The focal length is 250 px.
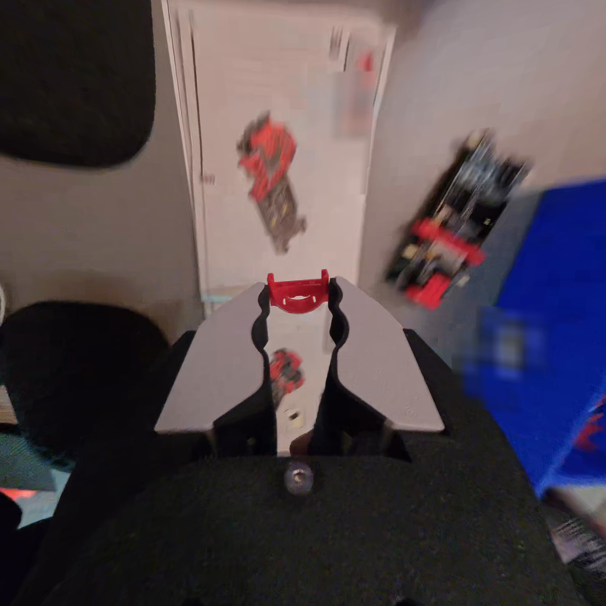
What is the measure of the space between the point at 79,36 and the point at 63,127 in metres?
0.047

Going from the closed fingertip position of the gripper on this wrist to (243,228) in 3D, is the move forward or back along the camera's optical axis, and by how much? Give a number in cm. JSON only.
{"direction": "forward", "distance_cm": 5.2}

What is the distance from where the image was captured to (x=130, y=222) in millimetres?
188

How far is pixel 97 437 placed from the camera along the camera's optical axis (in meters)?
0.061

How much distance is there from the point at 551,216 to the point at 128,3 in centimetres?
31.0

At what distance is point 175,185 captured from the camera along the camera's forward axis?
182 millimetres

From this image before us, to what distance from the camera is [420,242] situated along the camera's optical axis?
19.8cm

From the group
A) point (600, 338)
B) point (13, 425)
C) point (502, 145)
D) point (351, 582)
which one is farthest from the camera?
point (13, 425)

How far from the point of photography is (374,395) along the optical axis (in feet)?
0.228

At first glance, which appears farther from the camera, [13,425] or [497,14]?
[13,425]

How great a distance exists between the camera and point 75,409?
0.220 meters

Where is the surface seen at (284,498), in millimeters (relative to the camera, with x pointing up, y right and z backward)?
(-36, -3, -47)

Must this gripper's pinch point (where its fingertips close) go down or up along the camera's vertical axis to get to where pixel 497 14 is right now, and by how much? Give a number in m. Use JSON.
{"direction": "up", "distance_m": 0.177}

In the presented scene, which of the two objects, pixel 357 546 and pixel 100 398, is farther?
pixel 100 398

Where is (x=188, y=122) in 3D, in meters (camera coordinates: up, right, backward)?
(0.120, -0.076, -0.169)

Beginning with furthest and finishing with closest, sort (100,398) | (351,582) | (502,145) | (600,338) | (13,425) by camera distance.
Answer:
(13,425) > (100,398) > (502,145) > (600,338) > (351,582)

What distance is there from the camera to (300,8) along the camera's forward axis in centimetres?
15.4

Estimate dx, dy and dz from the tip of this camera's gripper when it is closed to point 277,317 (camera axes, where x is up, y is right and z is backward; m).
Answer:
(-0.023, -0.021, -0.083)

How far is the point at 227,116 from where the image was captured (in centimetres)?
17.0

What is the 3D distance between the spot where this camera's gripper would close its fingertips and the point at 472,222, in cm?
15.8

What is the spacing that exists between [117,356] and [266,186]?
18.0 cm

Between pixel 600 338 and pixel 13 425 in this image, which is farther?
pixel 13 425

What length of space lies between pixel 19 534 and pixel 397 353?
0.344 metres

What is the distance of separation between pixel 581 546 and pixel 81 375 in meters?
0.590

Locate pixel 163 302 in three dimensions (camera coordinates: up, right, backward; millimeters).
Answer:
(0, -117, -213)

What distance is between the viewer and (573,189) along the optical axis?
18.6cm

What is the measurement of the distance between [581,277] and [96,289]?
0.355m
